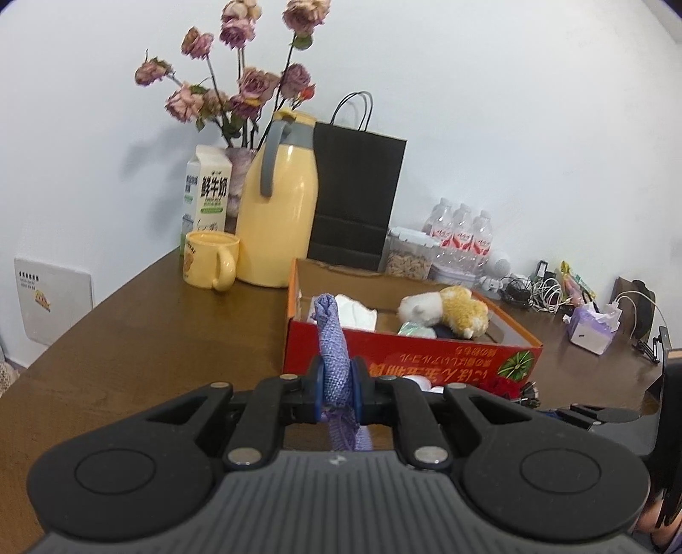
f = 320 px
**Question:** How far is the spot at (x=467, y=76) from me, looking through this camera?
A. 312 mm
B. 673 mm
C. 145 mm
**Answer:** B

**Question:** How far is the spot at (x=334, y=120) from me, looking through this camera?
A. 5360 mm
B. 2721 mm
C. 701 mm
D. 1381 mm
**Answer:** C

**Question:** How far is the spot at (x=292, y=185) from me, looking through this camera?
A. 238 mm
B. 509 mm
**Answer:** B

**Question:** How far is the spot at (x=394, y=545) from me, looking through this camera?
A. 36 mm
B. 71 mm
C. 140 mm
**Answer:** A

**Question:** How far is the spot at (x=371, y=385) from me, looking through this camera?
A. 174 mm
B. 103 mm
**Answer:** B

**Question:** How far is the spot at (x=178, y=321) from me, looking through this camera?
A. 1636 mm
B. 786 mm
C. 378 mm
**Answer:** C

